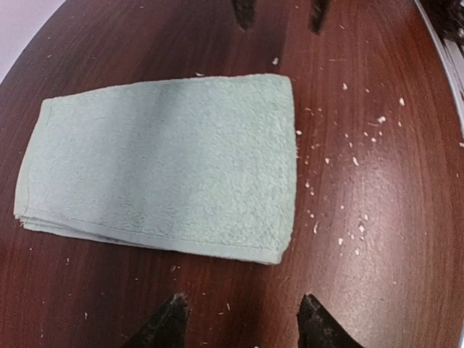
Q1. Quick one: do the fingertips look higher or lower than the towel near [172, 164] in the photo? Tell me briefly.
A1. In the photo, the fingertips appear lower than the towel near [172, 164].

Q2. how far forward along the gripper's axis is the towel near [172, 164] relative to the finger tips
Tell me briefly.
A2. Approximately 9 cm.

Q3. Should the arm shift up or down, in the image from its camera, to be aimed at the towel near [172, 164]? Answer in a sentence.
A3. It has to go up to point at the towel near [172, 164].

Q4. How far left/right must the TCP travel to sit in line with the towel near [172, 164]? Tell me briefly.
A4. 5 cm to the left, approximately.

